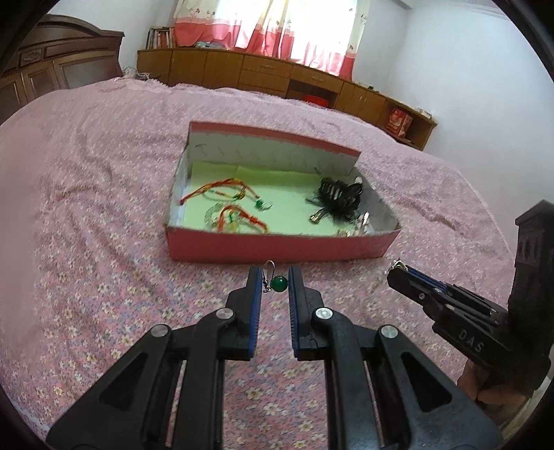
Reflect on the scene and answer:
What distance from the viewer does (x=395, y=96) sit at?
2019 mm

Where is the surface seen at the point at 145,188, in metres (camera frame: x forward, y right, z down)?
(0.243, -0.169, -0.044)

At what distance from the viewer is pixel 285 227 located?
261 mm

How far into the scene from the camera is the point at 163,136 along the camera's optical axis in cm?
35.8

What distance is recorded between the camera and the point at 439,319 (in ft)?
0.295

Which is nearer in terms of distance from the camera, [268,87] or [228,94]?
[228,94]

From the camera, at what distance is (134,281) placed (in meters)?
0.158

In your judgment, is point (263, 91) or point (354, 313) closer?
point (354, 313)

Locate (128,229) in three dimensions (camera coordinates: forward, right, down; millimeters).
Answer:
(193, -158, 9)

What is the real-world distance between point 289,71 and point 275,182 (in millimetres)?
2088

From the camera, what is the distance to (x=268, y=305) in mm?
182

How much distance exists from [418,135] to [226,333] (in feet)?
8.097

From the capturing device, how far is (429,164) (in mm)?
531

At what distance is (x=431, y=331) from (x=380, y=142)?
0.591 metres

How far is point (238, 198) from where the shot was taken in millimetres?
277

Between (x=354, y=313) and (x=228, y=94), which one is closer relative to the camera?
(x=354, y=313)

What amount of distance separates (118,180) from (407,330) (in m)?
0.417

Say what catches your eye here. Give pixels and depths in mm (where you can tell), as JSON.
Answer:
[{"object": "green bead earring", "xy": [278, 283], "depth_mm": 114}, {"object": "pink box", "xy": [277, 247], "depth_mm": 195}, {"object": "pink floral bedspread", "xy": [87, 208]}, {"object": "black feathered hair clip", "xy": [339, 197], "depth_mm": 302}]
